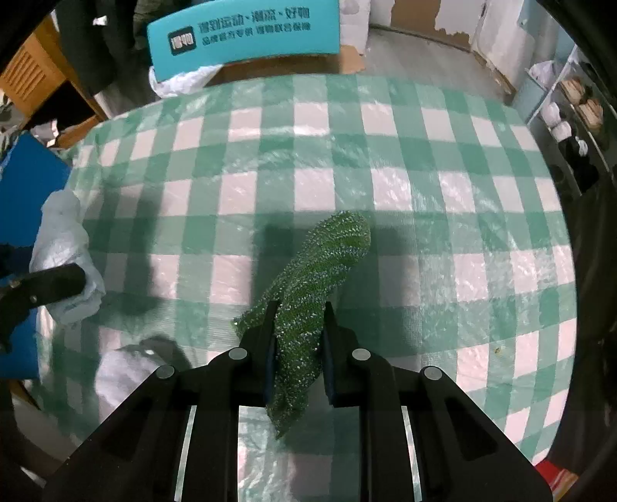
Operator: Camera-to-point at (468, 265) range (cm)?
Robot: That's 14.5cm.
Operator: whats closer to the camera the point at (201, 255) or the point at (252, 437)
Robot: The point at (252, 437) is closest.
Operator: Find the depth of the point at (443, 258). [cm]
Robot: Estimated at 15.0cm.
